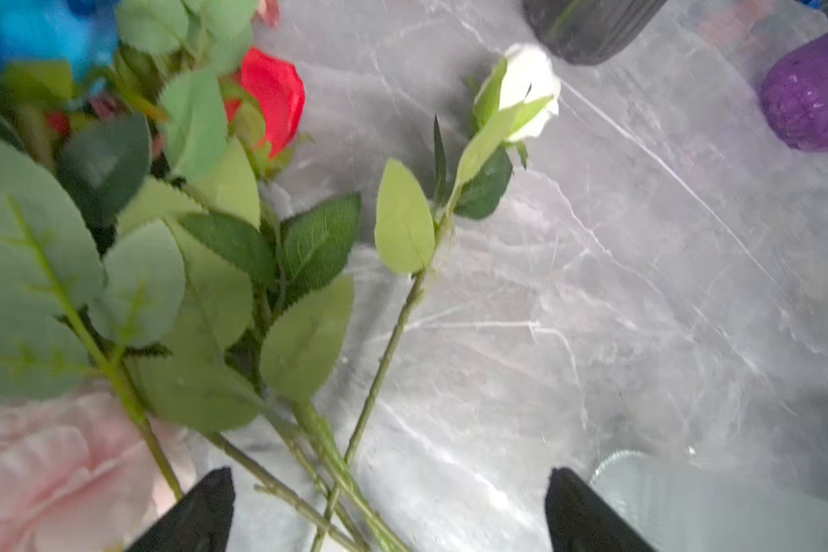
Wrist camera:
- If an editor dragged the two together until they overlapped, respecting occlusion by depth, which of the pink peony @ [49, 486] or the white rosebud @ [531, 81] would get covered?
- the white rosebud
- In the camera view, does sliding the white rosebud @ [531, 81] away from the pink peony @ [49, 486] mean moving it right or left?
- right
- After rotating the photo 90 degrees counterclockwise, is the pink peony @ [49, 486] higher or lower than the white rosebud @ [531, 81]?
- lower
